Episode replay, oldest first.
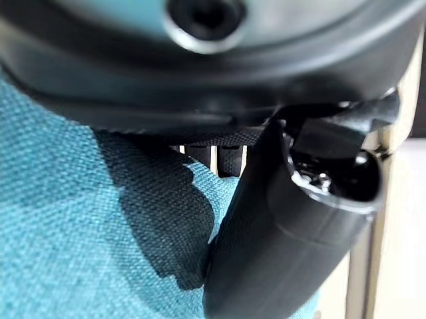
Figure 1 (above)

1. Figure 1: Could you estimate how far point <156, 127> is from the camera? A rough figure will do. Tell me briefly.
Roughly 7 centimeters.
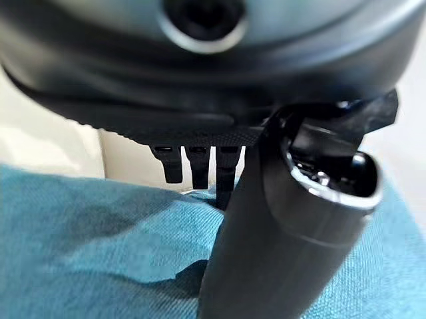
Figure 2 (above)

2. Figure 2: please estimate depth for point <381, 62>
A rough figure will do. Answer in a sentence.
I'd say 5 centimeters.
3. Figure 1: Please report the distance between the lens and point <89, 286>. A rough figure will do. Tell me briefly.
Maybe 6 centimeters.
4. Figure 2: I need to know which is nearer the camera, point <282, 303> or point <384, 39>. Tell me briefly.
Point <384, 39>.
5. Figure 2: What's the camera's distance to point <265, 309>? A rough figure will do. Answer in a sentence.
The depth is 9 centimeters.
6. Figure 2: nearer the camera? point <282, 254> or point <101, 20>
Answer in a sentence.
That would be point <101, 20>.
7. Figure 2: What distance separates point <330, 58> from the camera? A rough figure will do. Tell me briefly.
Roughly 5 centimeters from the viewpoint.
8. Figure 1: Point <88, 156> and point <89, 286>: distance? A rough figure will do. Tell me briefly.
Just about 4 centimeters.
